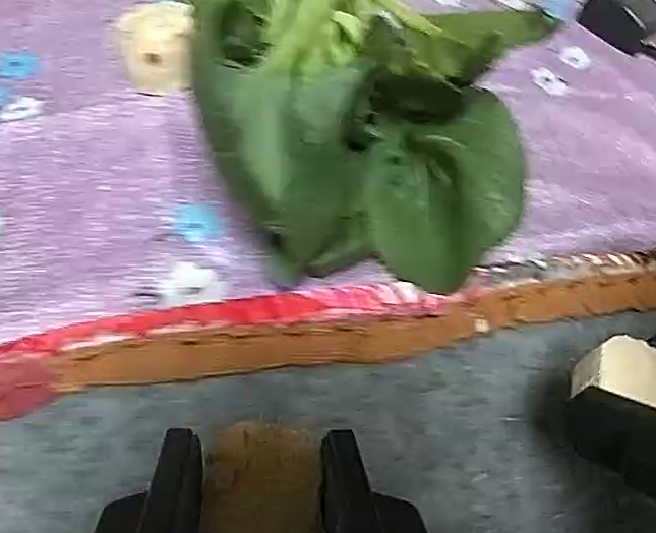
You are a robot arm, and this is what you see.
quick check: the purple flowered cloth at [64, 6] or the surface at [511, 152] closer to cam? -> The surface at [511, 152].
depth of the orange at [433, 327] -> I can't find the orange in this picture.
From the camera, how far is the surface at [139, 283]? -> 19.4cm.
